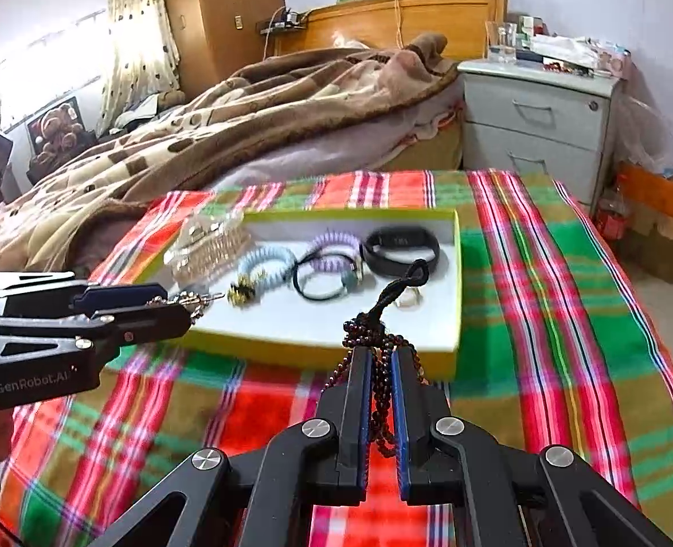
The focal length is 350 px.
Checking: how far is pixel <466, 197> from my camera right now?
Around 35.3 centimeters.
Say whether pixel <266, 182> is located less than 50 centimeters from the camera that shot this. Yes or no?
No.
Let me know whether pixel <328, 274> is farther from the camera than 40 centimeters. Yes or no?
No.
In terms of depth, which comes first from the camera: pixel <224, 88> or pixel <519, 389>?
Pixel <519, 389>.
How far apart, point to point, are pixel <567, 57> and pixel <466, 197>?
Around 74.0 centimeters.
